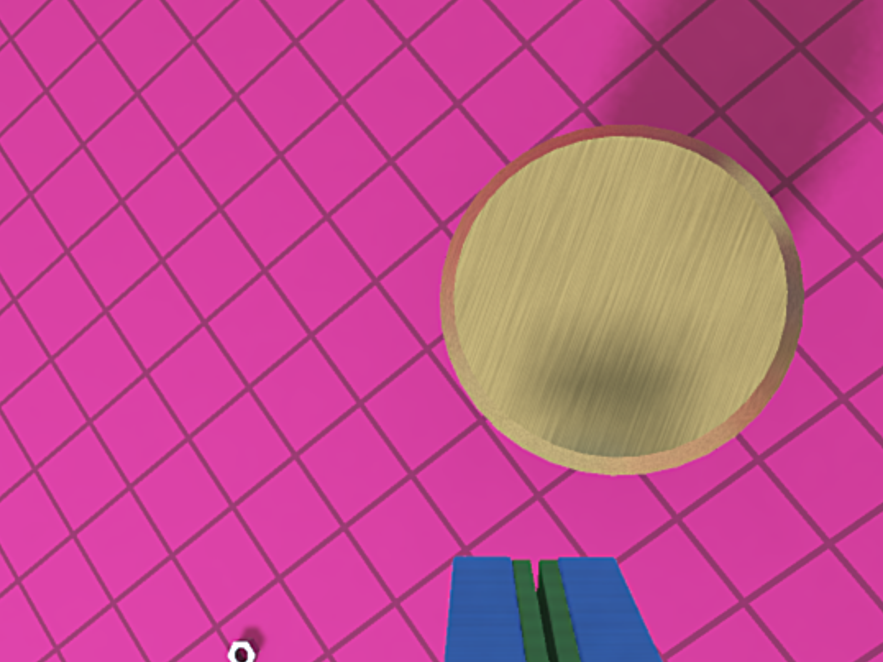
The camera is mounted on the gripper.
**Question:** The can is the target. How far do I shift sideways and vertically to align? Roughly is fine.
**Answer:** 27mm right and 12mm up.

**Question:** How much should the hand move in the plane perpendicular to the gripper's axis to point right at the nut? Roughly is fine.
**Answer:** 88mm left and 156mm down, then it's aligned.

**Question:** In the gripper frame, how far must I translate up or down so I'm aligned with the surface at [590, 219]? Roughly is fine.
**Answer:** Nudge it 27mm up.

